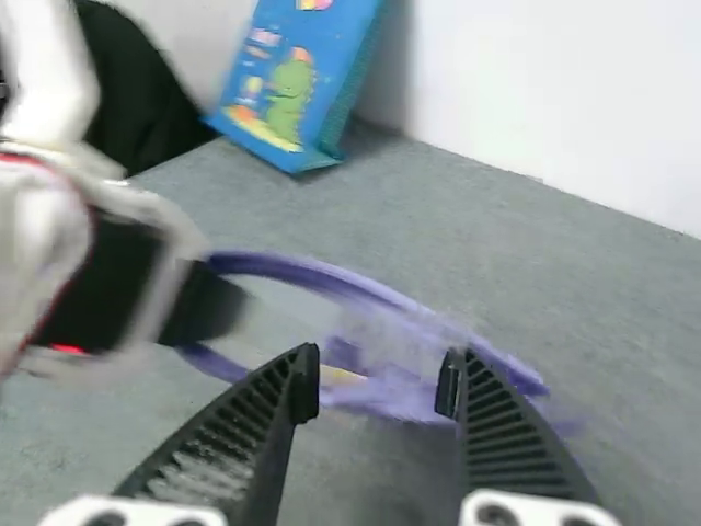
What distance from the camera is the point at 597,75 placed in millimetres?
429

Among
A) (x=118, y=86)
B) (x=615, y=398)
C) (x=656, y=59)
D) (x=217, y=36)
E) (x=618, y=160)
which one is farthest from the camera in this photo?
(x=217, y=36)

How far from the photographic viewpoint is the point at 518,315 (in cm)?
37.6

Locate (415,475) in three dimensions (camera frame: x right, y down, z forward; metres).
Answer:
(0.032, 0.125, 0.293)

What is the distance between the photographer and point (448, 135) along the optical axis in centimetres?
58.1

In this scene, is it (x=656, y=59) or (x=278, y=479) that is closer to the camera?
(x=278, y=479)

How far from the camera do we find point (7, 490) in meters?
0.307

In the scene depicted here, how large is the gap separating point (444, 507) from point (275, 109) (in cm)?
44.9

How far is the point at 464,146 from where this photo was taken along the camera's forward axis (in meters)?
0.568

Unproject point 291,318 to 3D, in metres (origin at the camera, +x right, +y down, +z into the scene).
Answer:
(-0.055, 0.043, 0.392)

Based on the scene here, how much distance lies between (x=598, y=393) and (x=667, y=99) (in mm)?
249

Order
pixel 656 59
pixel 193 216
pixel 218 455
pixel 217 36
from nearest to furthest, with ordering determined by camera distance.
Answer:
pixel 218 455, pixel 656 59, pixel 193 216, pixel 217 36

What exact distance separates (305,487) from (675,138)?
394 mm

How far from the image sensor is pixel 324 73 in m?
0.529

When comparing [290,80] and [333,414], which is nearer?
[333,414]

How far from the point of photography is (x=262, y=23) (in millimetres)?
579

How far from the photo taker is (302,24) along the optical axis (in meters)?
0.543

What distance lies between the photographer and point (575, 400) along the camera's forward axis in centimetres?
32.0

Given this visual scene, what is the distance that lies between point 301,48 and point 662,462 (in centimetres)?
49.7

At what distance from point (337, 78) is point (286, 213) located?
0.155 metres

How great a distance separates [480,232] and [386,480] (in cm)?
24.1

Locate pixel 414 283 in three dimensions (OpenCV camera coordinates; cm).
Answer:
(4.4, 1.6, 41.0)

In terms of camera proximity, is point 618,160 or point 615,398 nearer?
point 615,398
